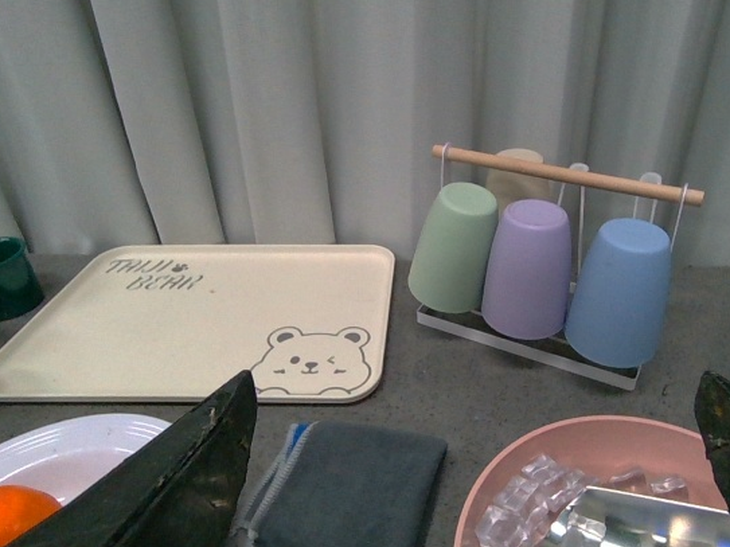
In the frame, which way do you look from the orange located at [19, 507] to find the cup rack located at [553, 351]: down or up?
up
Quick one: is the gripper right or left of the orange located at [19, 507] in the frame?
right
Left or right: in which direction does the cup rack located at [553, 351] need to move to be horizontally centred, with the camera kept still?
left
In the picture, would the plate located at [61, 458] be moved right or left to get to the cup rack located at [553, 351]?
right
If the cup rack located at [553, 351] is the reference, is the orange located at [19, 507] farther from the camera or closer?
closer
